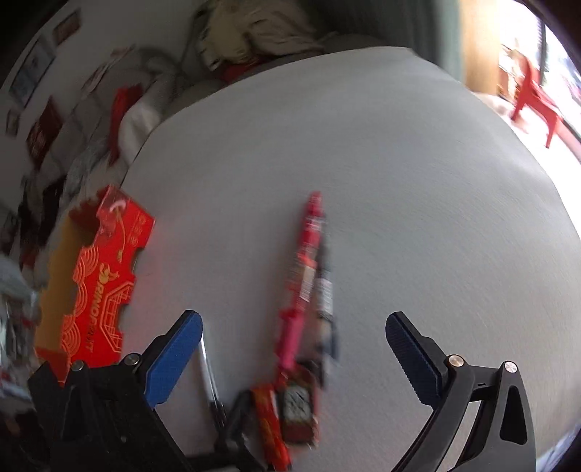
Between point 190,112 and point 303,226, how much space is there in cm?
45.9

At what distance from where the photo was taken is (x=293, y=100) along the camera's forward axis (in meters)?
0.294

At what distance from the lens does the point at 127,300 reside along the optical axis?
0.220 meters

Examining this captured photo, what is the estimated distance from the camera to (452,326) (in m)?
0.118

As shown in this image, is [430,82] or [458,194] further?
[430,82]

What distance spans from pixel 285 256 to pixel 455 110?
0.303 meters

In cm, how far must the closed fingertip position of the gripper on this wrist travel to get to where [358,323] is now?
4.7

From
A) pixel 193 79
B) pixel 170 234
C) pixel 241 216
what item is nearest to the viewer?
pixel 241 216

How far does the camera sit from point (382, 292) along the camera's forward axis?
5.73 inches

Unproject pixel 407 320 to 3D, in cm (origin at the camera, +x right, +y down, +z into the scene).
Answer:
(5.3, 3.3, 9.0)

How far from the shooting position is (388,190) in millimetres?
179

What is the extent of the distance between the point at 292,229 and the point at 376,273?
79 millimetres

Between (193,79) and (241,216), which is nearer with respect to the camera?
(241,216)

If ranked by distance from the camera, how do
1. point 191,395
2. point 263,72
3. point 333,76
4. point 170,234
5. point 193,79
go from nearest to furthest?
point 191,395, point 170,234, point 333,76, point 263,72, point 193,79

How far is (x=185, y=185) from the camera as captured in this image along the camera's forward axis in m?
0.273

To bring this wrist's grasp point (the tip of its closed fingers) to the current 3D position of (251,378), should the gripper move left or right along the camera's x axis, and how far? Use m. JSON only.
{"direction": "left", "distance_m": 0.031}

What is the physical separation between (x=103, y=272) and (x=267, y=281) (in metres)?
0.204

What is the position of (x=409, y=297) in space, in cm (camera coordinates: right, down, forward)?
(8.1, 3.4, 13.8)

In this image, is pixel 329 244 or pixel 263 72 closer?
pixel 329 244

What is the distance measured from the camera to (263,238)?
0.195 meters

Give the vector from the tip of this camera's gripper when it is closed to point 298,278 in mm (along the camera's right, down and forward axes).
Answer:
(3, -16, 25)

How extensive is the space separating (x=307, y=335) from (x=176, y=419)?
0.150 meters

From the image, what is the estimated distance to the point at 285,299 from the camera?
16.5cm

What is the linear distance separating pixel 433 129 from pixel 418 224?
5.50 inches

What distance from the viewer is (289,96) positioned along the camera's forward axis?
1.009 feet

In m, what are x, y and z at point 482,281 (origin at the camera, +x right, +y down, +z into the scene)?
(0.142, 0.025, 0.122)

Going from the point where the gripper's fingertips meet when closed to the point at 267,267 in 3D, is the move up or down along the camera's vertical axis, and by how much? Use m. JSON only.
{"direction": "up", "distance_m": 0.021}
